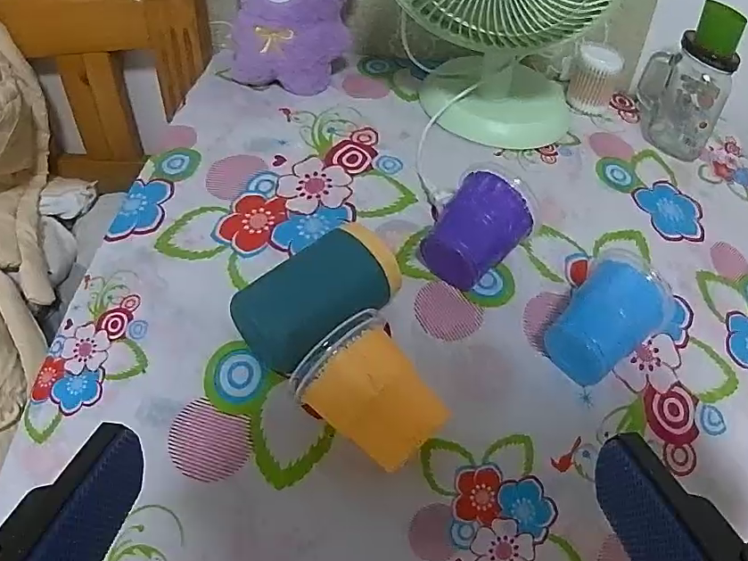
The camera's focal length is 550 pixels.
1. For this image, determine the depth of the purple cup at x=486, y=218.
39.6 cm
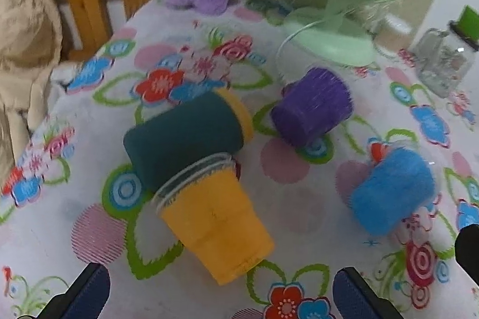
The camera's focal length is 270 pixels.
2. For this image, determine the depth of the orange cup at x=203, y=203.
18.4 cm
